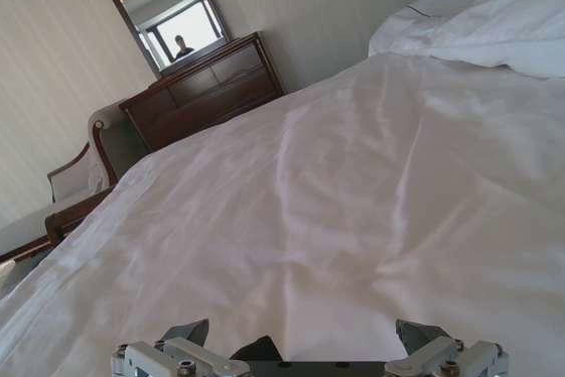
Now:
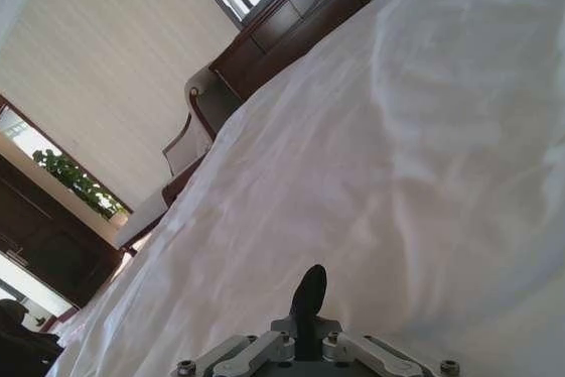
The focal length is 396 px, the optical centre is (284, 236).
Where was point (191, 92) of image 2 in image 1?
[96, 124]
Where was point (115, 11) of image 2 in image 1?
[25, 23]
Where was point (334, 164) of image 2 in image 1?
[240, 239]
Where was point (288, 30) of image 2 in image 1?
[206, 92]
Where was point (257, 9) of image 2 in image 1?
[178, 65]
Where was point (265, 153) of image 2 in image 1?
[176, 212]
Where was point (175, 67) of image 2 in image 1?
[82, 94]
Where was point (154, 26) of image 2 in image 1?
[67, 50]
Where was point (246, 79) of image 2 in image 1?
[155, 125]
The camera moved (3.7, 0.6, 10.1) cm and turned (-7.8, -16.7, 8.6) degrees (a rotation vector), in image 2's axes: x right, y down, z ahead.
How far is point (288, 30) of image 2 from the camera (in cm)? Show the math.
In image 1: (206, 92)
Lens distortion: small
Corrected for the turn = (206, 92) rotated by (7.8, 16.7, -8.6) degrees = (296, 37)
Parallax in x = 296 − 288 = 8 px, too small to triangulate
Depth by eye ≈ 267.1 cm
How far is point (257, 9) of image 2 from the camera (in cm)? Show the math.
In image 1: (178, 65)
Lens distortion: small
Corrected for the turn = (178, 65) rotated by (7.8, 16.7, -8.6) degrees = (264, 16)
Parallax in x = 264 − 257 = 7 px, too small to triangulate
Depth by eye ≈ 293.8 cm
